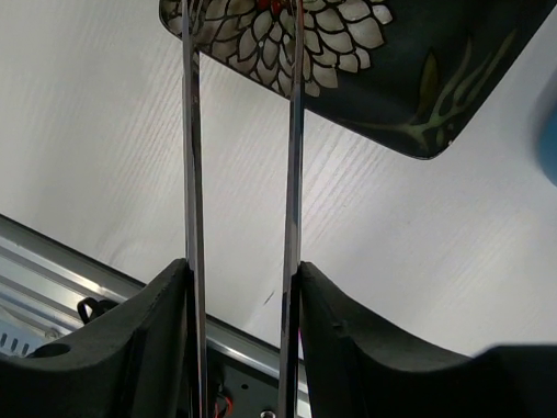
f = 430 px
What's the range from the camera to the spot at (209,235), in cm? 32.8 centimeters
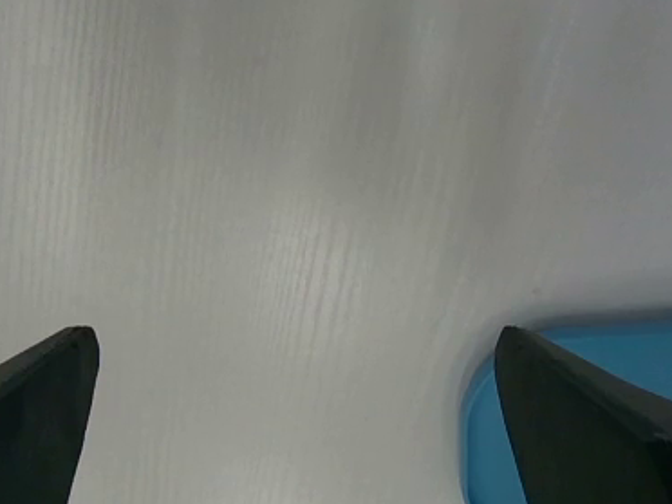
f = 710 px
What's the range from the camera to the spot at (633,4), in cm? 22.6 centimeters
